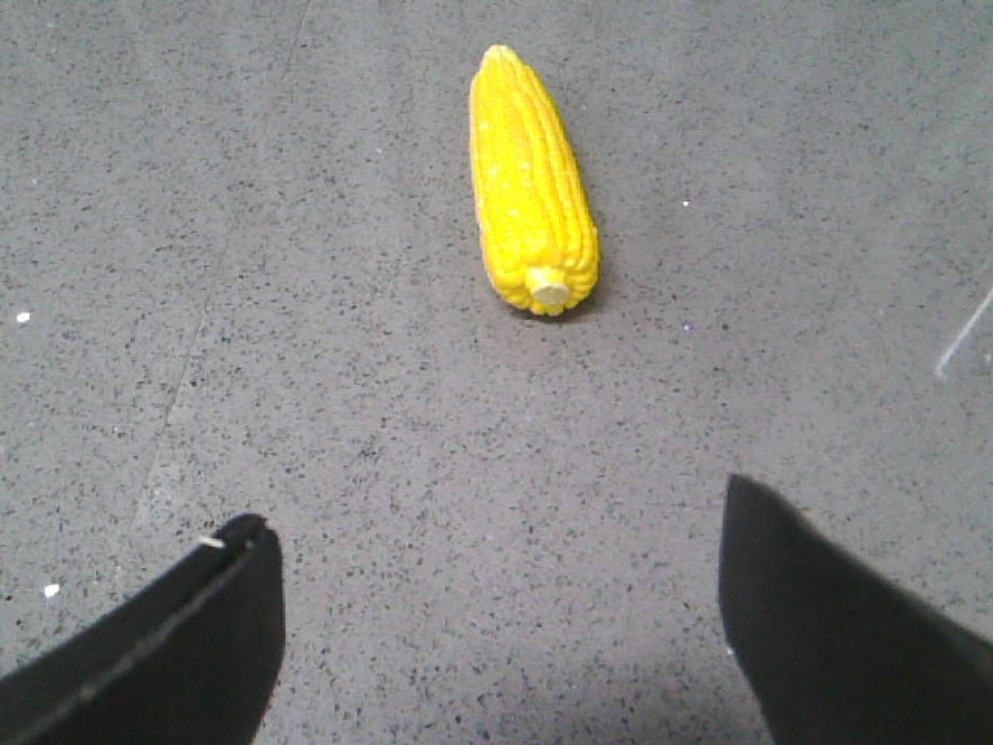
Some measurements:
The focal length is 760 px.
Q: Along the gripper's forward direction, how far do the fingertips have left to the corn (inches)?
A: 8.8 inches.
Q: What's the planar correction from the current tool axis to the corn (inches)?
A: Right 0.5 inches, up 0.5 inches.
